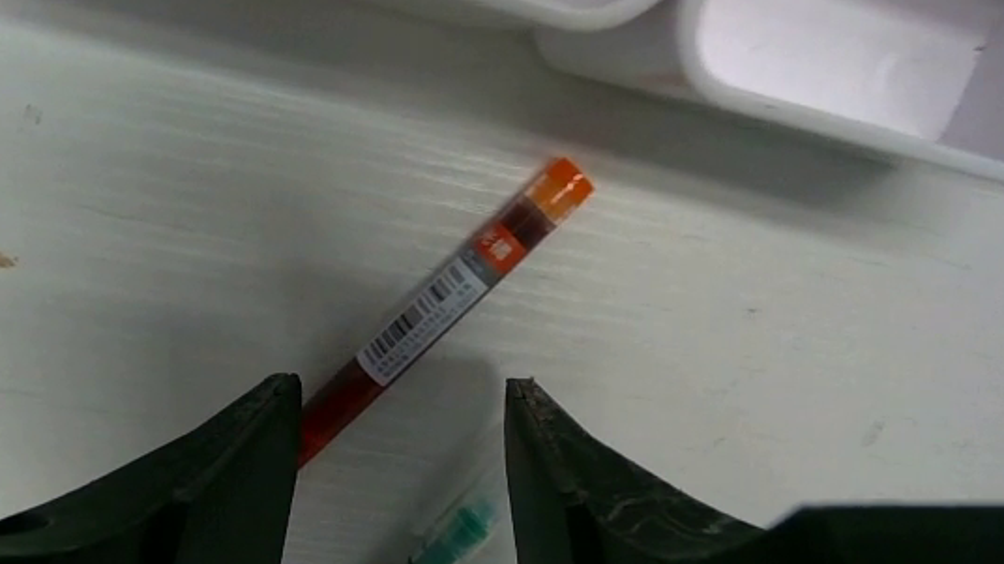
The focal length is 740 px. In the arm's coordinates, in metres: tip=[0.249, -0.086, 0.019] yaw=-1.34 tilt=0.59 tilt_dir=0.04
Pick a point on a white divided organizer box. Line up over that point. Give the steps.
White divided organizer box: at (858, 2)
Going straight down, the gripper lands at: (397, 383)
Offset right in the image ≈ 0.089 m
Offset up in the image ≈ 0.076 m
Image right, in the arm's axes = (cos(yaw), sin(yaw)) = (cos(-1.34), sin(-1.34)) = (0.229, -0.973)
Image up, in the arm's axes = (-sin(yaw), cos(yaw)) = (0.973, 0.229)
Move = offset right × image right + offset up × image up = 0.089 × (0.229, -0.973) + 0.076 × (0.973, 0.229) = (0.094, -0.069) m
Target = tip + move = (0.249, -0.086) + (0.094, -0.069) = (0.343, -0.155) m
Length of the move = √(0.094² + (-0.069)²) = 0.117 m
Already lined up (within 0.02 m)? 0.117 ≥ 0.02, so no
